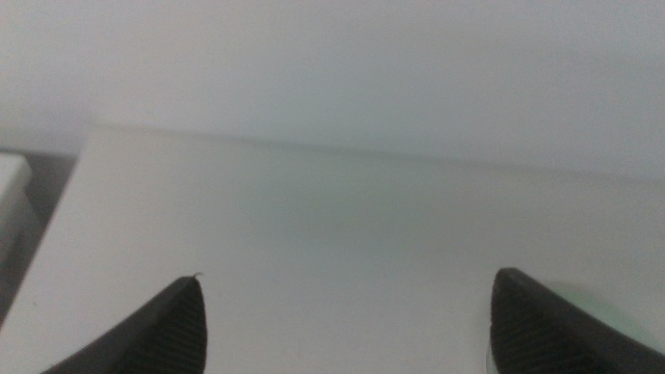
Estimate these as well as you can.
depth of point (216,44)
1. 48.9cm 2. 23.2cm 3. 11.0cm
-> 1
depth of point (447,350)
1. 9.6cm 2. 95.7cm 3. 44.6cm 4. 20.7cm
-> 3
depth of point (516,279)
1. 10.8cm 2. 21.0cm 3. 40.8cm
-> 1
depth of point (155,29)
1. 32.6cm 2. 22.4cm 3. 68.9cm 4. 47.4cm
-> 4
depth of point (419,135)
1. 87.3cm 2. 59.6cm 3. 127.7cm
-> 2
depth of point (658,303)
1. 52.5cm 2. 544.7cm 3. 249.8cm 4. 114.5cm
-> 1
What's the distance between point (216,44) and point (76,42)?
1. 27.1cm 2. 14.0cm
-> 2
